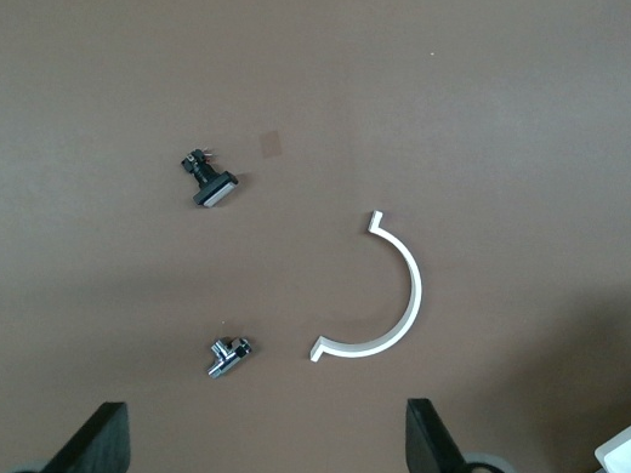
estimated depth of the point at column 199, row 26: 543 mm
the point at column 411, row 302 depth estimate: 566 mm
distance from camera to the point at column 0, row 177: 559 mm
camera-to-point at column 280, row 278 distance: 571 mm
camera-to-point at column 153, row 130 distance: 554 mm
depth to the point at column 55, row 24: 542 mm
the point at column 373, row 410 depth value: 587 mm
